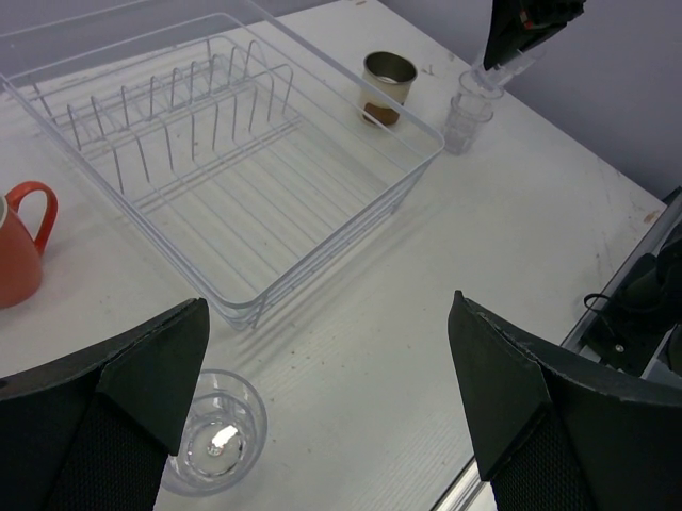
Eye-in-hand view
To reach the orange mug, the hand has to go left.
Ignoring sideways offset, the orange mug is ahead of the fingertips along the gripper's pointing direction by 0.165 meters.
